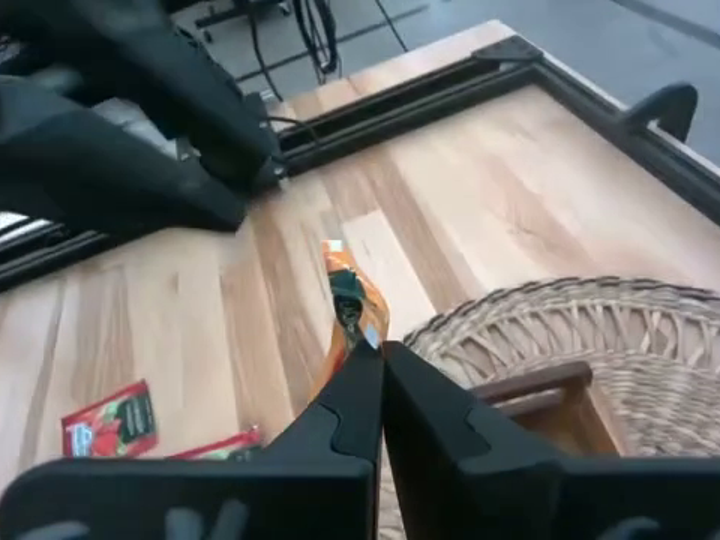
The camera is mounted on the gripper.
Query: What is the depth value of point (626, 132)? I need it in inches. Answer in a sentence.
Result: Point (626, 132) lies at roughly 17.9in from the camera.
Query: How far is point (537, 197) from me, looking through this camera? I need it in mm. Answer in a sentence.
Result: Point (537, 197) lies at roughly 452mm from the camera.
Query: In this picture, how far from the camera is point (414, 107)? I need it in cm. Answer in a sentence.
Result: In this image, the depth of point (414, 107) is roughly 56.5cm.
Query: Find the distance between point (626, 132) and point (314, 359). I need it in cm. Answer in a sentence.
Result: The direct distance between point (626, 132) and point (314, 359) works out to 34.8cm.
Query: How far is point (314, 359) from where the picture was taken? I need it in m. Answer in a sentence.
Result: The distance between the lens and point (314, 359) is 0.391m.
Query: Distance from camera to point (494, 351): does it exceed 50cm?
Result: Nope.
